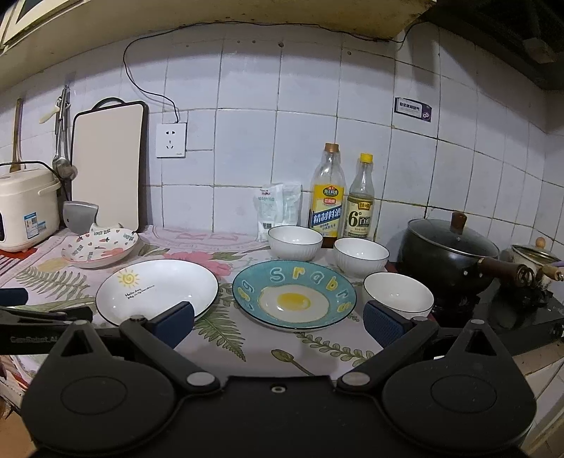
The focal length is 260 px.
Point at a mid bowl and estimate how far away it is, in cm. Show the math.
Pixel: (286, 247)
Edge pixels: (268, 241), (320, 245)
Apparent size = sqrt((320 - 268)^2 + (245 - 241)^2) = 52 px
Physical size: about 10.6 cm
Distance from the camera = focal length * physical size / apparent size = 260 * 10.6 / 52 = 53.0 cm
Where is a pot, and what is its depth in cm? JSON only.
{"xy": [453, 260], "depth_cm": 43.7}
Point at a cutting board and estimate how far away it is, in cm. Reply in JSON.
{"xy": [108, 135], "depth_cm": 56.2}
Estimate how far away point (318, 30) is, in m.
0.502
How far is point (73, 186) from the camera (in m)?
0.592
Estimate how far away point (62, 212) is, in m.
0.603
